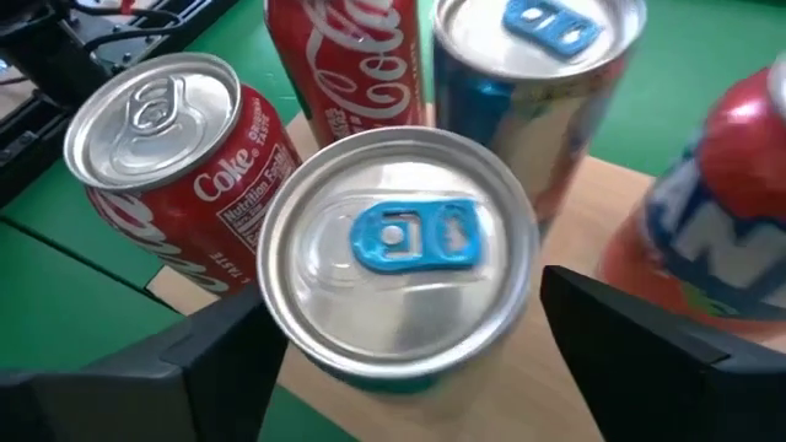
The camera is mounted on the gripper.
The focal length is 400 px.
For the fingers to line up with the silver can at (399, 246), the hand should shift 0.009 m to the left.
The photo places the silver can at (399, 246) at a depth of 0.080 m.
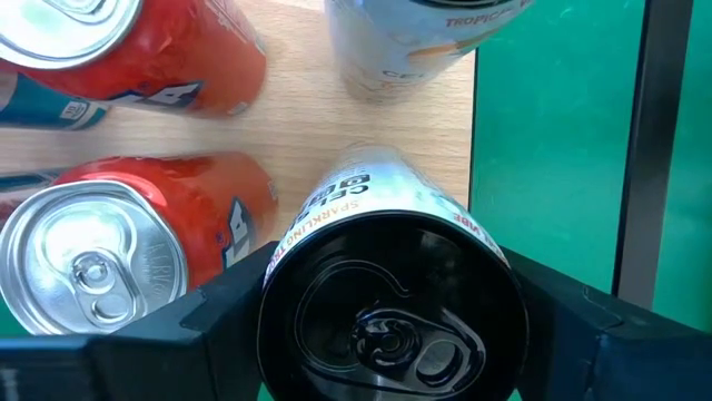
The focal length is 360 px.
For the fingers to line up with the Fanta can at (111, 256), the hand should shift 0.082 m to the left.
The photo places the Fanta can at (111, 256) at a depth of 0.105 m.
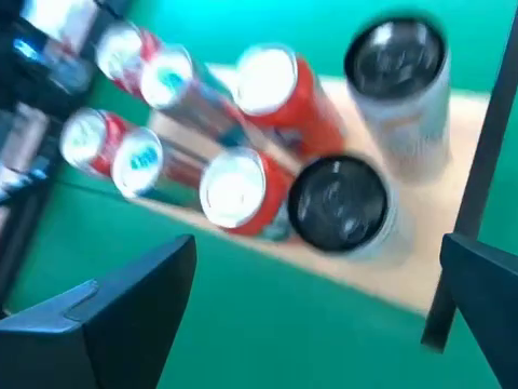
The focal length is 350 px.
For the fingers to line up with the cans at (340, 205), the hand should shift 0.012 m to the right.
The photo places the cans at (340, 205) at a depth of 0.175 m.
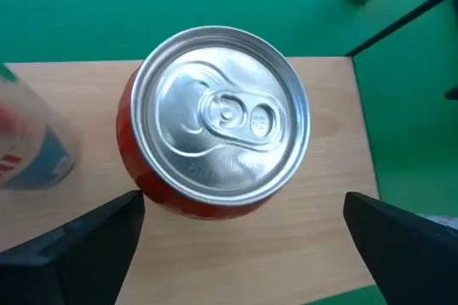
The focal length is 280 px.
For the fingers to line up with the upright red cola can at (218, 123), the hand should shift 0.011 m to the left.
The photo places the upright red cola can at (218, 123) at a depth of 0.079 m.
